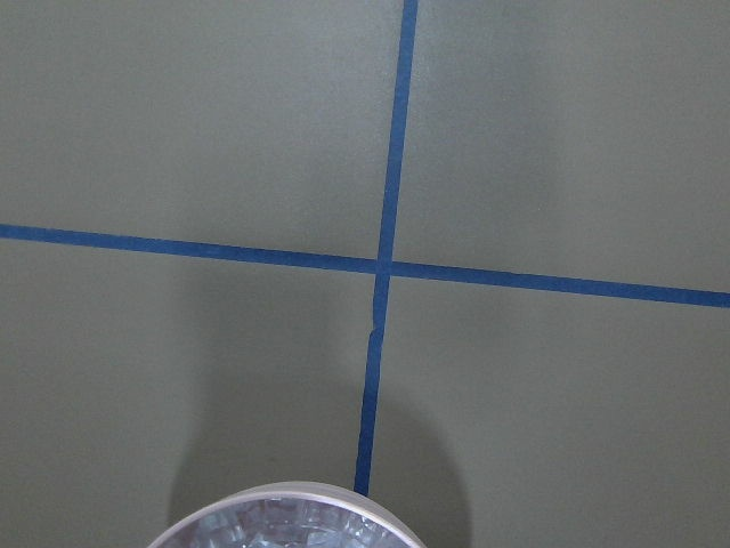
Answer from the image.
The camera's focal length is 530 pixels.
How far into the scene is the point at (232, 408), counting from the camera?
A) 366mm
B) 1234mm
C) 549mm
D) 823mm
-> A
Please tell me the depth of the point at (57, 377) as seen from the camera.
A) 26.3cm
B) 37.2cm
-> B
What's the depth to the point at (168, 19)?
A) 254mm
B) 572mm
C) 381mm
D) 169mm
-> C
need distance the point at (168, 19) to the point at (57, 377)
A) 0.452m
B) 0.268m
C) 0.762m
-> B
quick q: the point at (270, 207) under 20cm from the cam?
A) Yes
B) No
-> B
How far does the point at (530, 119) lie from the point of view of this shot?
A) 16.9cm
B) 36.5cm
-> B
